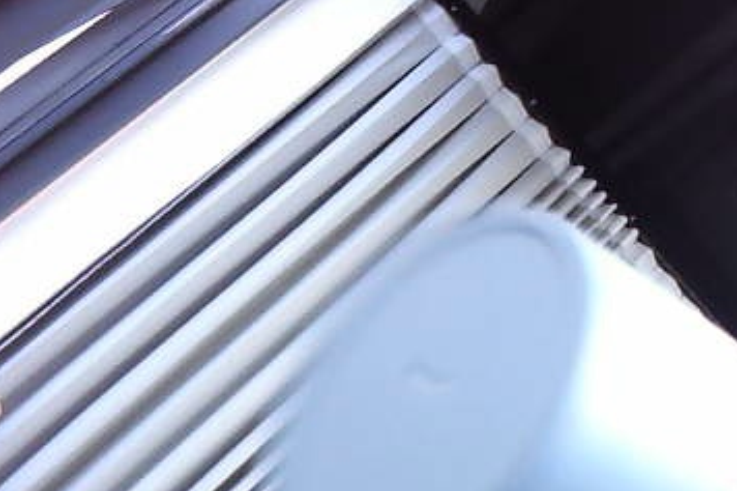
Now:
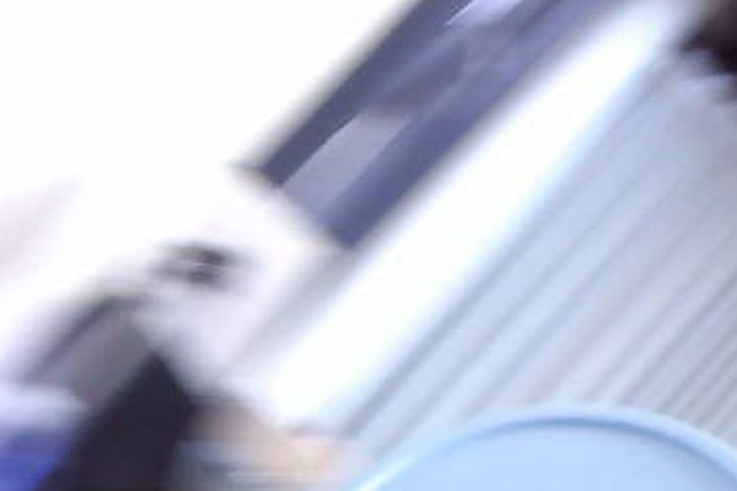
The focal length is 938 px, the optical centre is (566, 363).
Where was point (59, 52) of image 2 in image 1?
out of view
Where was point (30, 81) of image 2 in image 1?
out of view
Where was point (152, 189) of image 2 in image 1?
out of view
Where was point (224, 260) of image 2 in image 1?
out of view
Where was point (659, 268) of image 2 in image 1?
[386, 226]
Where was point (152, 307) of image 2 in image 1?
out of view
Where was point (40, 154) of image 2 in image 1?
out of view
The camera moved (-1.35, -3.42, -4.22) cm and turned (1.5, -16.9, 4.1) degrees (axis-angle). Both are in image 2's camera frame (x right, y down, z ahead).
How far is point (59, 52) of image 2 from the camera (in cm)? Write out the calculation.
In image 1: out of view, so can't triangulate
Estimated depth: about 95.7 cm
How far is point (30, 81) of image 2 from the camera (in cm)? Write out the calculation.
In image 1: out of view, so can't triangulate
Estimated depth: about 94.8 cm
